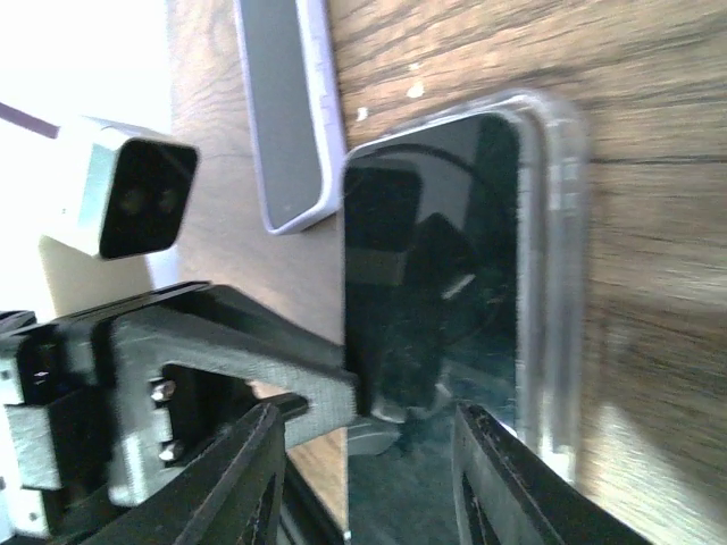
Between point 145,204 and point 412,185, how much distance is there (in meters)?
0.09

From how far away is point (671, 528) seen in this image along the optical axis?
0.09 meters

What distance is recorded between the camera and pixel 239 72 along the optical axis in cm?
29.7

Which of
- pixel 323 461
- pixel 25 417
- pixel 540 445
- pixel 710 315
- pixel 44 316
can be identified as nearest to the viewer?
pixel 710 315

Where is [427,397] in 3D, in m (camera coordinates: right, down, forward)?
(0.018, 0.035, 0.123)

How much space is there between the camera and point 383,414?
0.14 m

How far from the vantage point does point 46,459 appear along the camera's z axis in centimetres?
12.8

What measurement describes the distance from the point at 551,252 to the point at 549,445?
4.6 centimetres

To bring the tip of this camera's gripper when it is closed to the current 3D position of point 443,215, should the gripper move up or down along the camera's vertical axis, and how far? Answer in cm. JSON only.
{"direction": "up", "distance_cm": 5.0}

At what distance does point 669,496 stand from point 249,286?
0.27 metres

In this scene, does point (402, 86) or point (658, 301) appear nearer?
point (658, 301)

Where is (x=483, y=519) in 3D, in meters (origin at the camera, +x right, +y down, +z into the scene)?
(0.022, 0.045, 0.080)

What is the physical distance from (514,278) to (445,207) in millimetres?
27

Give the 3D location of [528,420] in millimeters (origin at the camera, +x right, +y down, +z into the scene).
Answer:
(39, 34, 101)

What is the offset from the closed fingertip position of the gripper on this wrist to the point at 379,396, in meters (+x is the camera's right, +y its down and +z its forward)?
(0.004, 0.005, 0.046)

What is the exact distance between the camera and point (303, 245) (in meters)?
0.23

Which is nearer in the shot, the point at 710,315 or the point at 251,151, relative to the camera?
the point at 710,315

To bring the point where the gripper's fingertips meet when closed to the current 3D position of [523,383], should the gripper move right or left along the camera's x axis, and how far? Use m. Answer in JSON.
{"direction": "right", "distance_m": 0.035}

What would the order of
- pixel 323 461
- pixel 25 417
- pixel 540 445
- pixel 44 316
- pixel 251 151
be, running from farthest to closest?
pixel 251 151, pixel 323 461, pixel 44 316, pixel 25 417, pixel 540 445

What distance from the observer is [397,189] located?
13.1 cm

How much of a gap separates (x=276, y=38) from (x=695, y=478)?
0.22m

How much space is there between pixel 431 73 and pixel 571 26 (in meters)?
0.05

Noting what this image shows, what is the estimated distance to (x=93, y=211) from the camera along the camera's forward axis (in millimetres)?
137

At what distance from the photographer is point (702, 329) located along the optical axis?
0.265ft

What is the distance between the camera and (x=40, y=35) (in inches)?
19.87

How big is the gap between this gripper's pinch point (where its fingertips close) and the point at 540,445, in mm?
42
